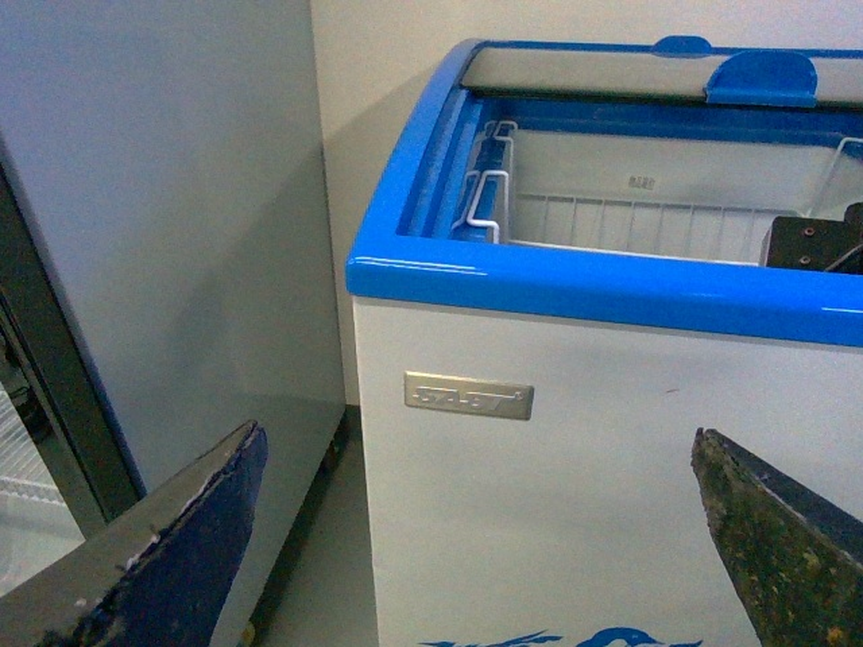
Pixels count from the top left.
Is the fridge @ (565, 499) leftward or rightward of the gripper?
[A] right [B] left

A

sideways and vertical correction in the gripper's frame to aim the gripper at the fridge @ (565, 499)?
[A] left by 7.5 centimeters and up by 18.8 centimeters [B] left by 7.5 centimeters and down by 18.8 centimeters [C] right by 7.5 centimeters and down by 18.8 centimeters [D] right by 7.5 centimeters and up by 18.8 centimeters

C

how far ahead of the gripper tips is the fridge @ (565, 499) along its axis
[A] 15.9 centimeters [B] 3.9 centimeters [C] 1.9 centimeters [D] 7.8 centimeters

A

